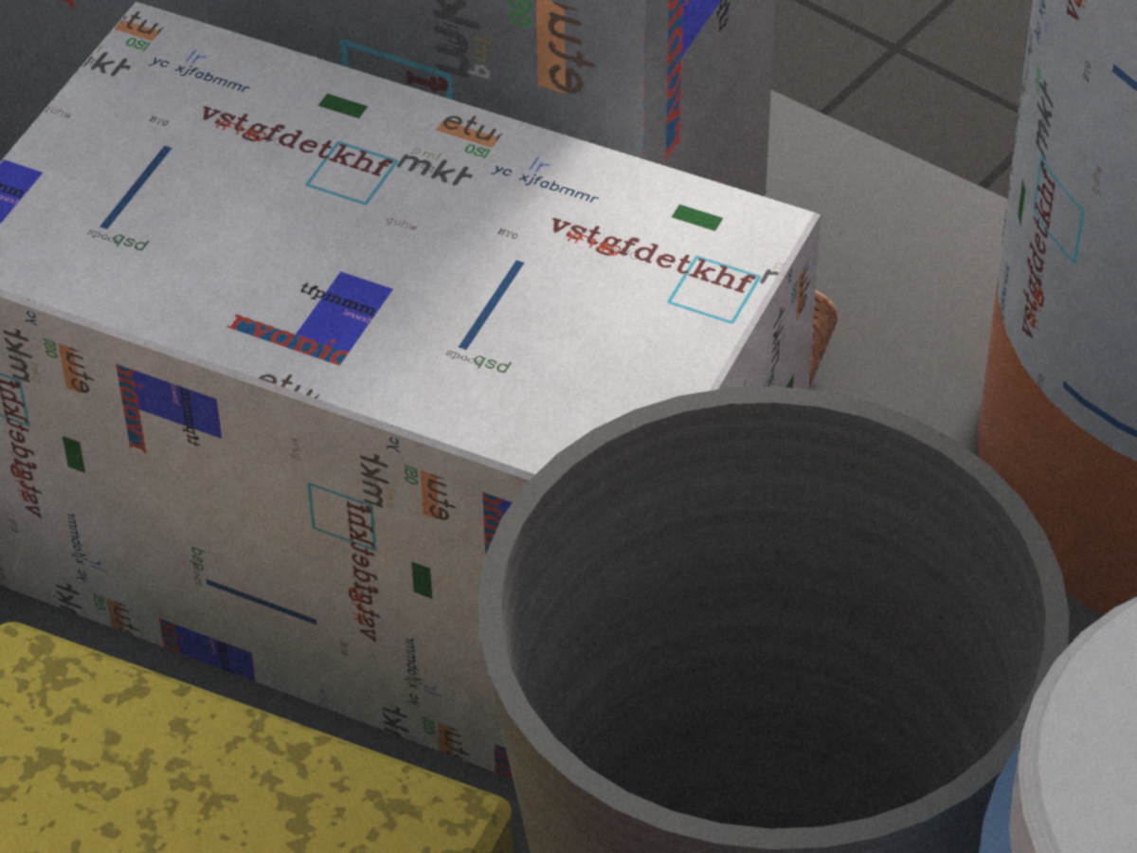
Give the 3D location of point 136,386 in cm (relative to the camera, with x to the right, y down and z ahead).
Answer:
(-6.6, -0.6, 48.1)

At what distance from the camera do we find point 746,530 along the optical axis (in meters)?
0.447

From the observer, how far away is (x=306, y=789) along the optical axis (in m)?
0.478

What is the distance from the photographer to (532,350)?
1.543 ft

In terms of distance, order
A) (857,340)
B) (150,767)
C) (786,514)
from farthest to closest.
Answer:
(857,340) → (150,767) → (786,514)

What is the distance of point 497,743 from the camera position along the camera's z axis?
50.6 cm

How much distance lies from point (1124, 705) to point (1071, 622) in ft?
0.584

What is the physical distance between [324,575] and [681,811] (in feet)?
0.219

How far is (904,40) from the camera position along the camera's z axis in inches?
25.02

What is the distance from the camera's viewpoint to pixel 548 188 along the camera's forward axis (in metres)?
0.493

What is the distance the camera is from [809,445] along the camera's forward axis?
435 millimetres

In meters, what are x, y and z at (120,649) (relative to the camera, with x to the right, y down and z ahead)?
(-0.075, 0.038, 0.532)

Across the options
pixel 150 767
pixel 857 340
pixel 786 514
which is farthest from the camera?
pixel 857 340

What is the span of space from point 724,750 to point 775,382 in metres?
0.060

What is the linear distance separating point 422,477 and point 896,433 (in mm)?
76

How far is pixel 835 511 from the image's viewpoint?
44.2cm

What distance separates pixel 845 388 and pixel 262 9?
0.407 ft

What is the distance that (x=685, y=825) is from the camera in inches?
15.15

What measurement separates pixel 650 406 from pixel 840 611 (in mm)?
47

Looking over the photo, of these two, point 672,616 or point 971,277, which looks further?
point 971,277

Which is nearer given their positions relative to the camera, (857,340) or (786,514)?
(786,514)

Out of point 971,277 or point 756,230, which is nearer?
point 756,230

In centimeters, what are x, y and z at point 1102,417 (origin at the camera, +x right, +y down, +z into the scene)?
(8.5, -0.1, 50.3)
